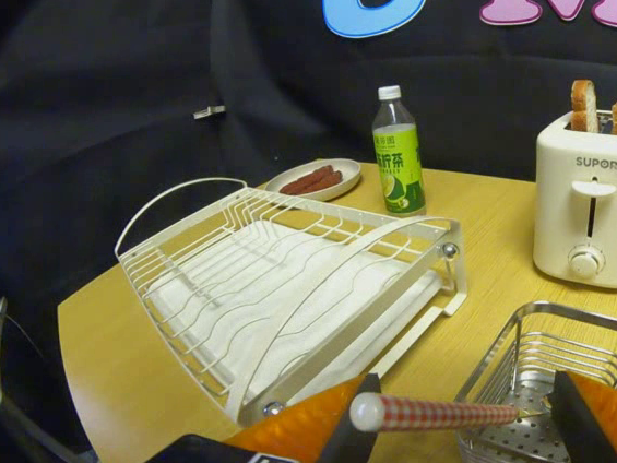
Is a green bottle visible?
yes
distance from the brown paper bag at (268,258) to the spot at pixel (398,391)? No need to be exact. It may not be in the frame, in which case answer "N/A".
N/A
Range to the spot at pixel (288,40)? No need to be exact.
830 mm
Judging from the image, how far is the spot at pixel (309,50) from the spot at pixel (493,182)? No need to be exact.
590 mm
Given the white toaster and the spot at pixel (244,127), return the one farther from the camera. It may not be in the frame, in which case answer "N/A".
the spot at pixel (244,127)
